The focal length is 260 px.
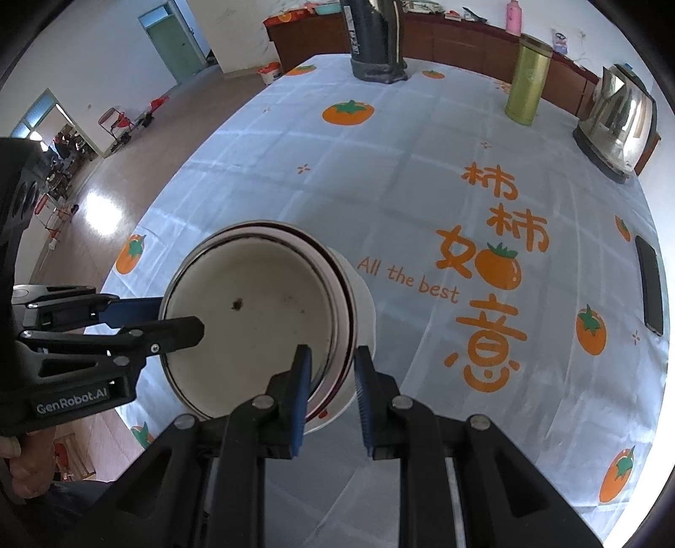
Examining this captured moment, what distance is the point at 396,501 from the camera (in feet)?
0.549

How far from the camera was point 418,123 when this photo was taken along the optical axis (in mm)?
333

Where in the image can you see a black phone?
[651,287]

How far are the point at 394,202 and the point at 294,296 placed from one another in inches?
7.25

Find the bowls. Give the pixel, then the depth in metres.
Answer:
(252,320), 0.170 metres

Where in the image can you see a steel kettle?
(620, 122)

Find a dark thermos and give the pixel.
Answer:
(375, 38)

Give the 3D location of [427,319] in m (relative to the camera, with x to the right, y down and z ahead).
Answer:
(0.090, 0.028, 0.225)

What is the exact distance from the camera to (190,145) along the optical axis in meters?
2.034

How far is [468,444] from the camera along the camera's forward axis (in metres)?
0.057

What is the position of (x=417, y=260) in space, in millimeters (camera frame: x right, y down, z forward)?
(88, -28, 249)

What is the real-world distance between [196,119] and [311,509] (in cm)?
350.2

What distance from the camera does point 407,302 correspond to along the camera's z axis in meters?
0.235

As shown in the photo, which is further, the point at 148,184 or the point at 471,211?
the point at 148,184

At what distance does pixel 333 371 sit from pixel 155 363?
272 mm

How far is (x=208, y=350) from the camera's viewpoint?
15.6 cm

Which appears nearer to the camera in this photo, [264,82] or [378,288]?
[378,288]

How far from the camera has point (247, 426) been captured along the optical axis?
0.064 metres

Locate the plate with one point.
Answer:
(362, 312)

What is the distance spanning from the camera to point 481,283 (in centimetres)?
22.6

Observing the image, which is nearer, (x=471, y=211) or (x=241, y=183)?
(x=471, y=211)

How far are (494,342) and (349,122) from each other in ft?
1.246

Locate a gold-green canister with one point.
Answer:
[527, 84]
